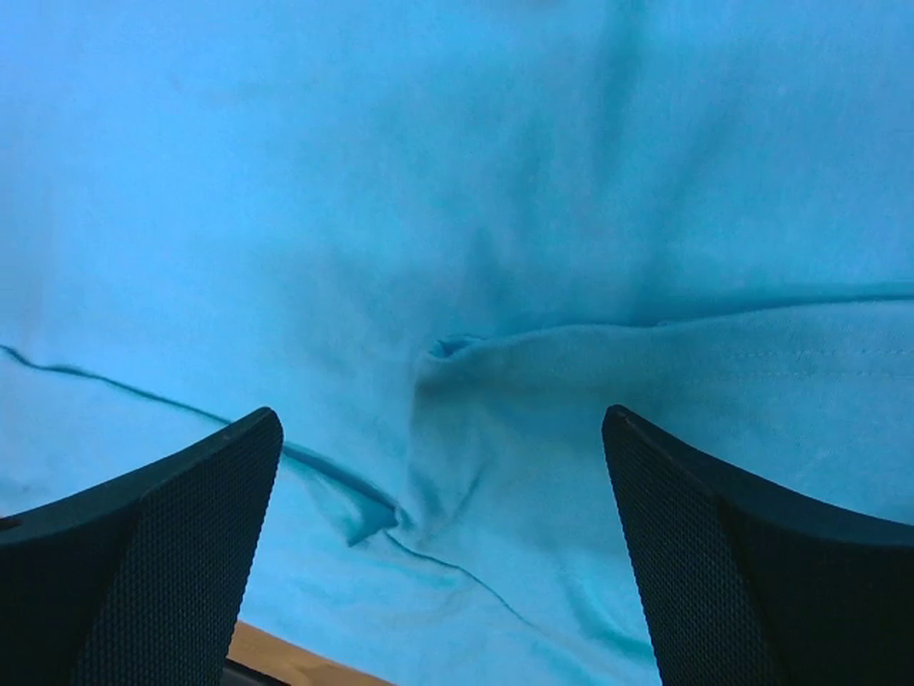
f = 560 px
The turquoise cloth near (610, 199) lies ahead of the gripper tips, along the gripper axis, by 3.8 cm.
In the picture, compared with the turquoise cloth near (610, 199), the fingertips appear lower.
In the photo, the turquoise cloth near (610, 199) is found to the right of the gripper.
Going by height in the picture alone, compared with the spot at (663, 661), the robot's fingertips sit higher.
